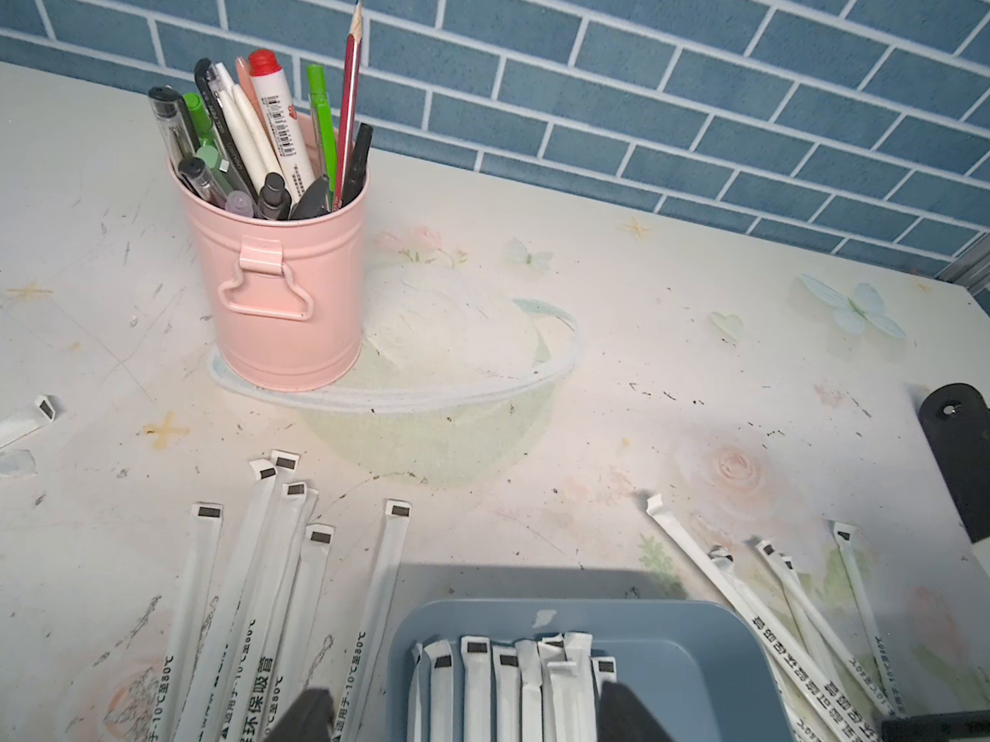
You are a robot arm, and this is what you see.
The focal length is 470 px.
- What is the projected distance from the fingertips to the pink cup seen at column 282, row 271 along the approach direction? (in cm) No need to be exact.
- 17 cm
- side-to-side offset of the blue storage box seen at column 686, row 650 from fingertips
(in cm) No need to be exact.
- 13 cm to the right
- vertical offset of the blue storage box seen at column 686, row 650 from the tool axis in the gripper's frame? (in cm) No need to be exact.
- 14 cm down
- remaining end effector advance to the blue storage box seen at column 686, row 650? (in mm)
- 121 mm
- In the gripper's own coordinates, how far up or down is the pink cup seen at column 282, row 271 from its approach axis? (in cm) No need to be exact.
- 5 cm up
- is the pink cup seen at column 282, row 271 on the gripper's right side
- no
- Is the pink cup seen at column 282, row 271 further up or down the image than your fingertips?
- up
